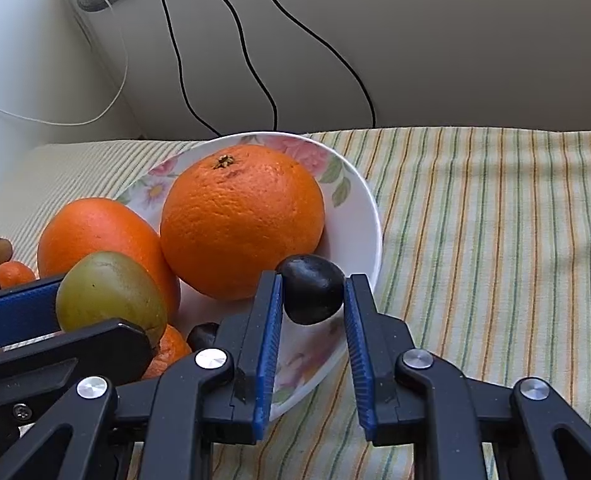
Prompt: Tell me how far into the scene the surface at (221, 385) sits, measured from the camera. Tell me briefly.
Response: The surface at (221, 385) lies at roughly 7.8 cm from the camera.

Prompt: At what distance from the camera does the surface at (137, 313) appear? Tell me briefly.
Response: The depth of the surface at (137, 313) is 9.5 cm.

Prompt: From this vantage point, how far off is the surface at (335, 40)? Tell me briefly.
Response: From the viewpoint of this photo, the surface at (335, 40) is 35.4 cm away.

